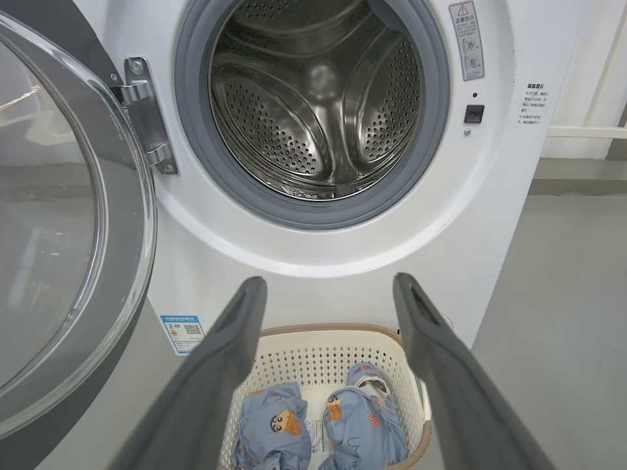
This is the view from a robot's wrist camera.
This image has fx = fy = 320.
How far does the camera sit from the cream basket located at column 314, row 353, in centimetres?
approx. 54 cm
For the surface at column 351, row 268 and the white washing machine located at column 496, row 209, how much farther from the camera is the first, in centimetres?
approx. 8 cm
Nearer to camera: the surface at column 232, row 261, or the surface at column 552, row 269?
the surface at column 232, row 261
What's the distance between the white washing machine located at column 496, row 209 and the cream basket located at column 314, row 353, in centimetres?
approx. 36 cm
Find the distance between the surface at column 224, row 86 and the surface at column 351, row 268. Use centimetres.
approx. 30 cm
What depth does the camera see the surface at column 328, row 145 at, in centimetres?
approx. 44 cm
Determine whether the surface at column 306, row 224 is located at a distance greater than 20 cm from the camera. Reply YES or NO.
YES
